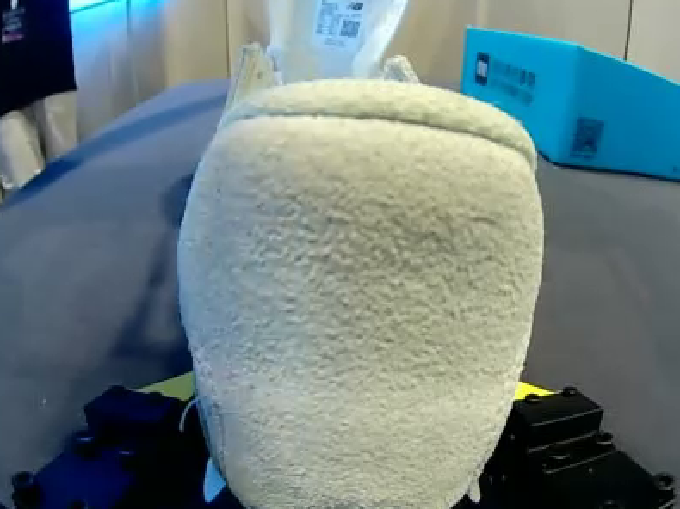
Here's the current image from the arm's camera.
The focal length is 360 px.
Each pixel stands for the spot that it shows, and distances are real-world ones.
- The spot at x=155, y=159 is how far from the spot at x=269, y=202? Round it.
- 0.37 m
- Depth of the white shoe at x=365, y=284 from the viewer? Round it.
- 0.05 m
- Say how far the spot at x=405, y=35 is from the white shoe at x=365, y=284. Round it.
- 1.73 m
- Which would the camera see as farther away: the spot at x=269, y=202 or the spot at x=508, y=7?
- the spot at x=508, y=7
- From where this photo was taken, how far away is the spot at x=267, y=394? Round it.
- 0.05 m
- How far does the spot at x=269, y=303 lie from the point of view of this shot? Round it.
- 0.05 m
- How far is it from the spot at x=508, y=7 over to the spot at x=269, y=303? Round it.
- 1.96 m
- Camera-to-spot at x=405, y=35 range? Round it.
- 1.42 m
